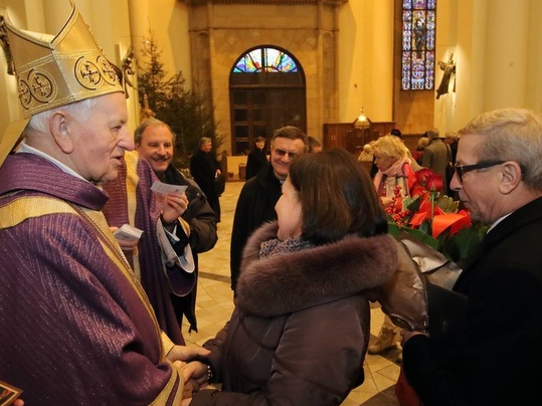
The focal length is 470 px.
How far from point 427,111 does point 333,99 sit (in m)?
4.11

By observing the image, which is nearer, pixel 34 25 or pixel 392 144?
pixel 392 144

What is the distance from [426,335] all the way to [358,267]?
426 millimetres

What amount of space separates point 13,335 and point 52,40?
774mm

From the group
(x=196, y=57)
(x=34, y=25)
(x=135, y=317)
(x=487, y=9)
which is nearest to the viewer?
(x=135, y=317)

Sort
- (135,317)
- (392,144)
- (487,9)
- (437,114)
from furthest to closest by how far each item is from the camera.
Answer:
(437,114) > (487,9) > (392,144) > (135,317)

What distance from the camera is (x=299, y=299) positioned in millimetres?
1194

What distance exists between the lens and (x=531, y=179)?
4.31 ft

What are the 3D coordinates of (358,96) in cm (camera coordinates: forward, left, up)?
(1639, -306, 369)

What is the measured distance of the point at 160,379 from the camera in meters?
1.18

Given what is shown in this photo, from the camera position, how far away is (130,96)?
9143 mm

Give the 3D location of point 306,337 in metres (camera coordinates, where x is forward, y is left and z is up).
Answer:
(1.18, -0.09, -0.34)

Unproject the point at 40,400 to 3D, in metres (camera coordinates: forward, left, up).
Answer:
(1.07, 0.52, -0.45)

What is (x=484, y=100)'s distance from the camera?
7.79m

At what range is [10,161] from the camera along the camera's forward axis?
120cm

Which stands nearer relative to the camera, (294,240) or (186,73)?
(294,240)

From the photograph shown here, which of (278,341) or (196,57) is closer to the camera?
(278,341)

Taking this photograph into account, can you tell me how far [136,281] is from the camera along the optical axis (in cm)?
136

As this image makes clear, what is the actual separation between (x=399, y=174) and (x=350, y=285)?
3480 mm

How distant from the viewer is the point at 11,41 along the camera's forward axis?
1367 millimetres

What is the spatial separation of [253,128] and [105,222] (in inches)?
595

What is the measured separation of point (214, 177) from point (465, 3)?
6.83m

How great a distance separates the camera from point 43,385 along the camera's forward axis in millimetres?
1065
